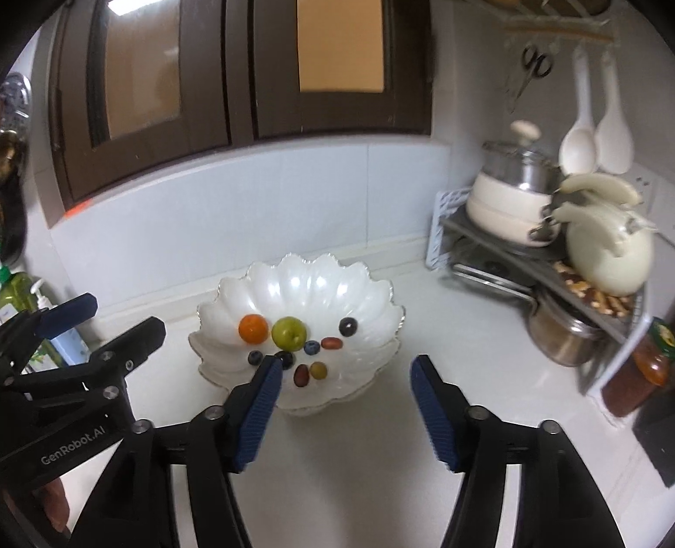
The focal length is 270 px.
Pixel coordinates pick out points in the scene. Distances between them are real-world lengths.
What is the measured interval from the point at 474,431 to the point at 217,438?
7.7 centimetres

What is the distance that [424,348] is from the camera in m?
0.368

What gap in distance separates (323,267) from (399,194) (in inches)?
7.88

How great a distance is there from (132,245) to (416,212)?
1.745ft

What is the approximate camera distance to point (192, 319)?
435mm

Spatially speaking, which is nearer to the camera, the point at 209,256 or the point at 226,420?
the point at 226,420

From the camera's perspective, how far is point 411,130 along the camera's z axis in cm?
48.8

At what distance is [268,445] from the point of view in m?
0.254

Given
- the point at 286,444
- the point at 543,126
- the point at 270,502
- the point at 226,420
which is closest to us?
the point at 226,420

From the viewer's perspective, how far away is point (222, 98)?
344 millimetres

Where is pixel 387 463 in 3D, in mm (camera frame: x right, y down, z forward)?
(53, 203, 233)

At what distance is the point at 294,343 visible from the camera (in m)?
0.346

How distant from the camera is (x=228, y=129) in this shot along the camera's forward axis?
0.385 meters

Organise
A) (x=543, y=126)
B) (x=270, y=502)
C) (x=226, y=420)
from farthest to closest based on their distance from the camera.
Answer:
(x=543, y=126) > (x=270, y=502) > (x=226, y=420)

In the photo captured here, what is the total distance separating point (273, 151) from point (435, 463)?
46.9cm

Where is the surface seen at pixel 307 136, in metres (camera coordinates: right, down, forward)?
(-0.055, -0.246, 0.432)

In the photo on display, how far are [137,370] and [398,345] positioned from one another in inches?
16.15

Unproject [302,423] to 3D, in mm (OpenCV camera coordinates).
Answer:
(-43, 176, 280)

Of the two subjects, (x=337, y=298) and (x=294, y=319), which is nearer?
(x=294, y=319)

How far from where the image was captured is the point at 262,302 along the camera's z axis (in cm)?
43.3

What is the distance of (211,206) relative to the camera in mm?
377

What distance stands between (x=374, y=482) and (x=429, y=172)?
511mm

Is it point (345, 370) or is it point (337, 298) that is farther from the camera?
point (337, 298)
